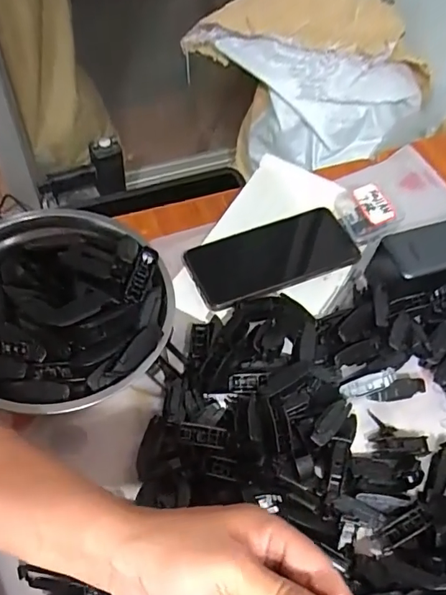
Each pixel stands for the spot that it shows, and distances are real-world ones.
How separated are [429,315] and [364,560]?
0.246m

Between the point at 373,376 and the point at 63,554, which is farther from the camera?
the point at 373,376

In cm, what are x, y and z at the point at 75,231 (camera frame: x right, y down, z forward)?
(-13.9, -5.3, 45.3)

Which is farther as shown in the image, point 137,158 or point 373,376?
point 137,158

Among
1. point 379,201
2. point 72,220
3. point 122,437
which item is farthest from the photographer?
point 379,201

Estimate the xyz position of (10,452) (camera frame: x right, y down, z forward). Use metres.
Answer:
(-0.120, 0.087, 0.238)

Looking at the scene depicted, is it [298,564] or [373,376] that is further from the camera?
[373,376]

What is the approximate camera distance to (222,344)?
417mm

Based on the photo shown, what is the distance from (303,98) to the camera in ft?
3.562

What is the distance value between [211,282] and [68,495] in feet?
1.245

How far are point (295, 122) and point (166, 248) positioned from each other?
0.721m

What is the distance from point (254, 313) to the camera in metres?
0.449

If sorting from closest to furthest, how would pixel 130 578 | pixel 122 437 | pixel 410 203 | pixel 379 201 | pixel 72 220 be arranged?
pixel 130 578 < pixel 122 437 < pixel 72 220 < pixel 379 201 < pixel 410 203

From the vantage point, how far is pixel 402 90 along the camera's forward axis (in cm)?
114.1

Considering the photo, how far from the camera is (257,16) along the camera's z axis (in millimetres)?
1066

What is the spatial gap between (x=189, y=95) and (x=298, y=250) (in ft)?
2.638

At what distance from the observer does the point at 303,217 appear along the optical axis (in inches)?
21.45

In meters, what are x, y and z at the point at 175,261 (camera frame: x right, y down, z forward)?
(-0.051, -0.029, 0.501)

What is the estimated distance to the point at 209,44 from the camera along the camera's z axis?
1.104 metres

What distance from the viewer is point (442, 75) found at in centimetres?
132.7

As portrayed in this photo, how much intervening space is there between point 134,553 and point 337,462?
0.709ft

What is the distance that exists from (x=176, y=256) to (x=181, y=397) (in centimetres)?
17.0

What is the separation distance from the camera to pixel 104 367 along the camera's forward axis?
1.187 feet
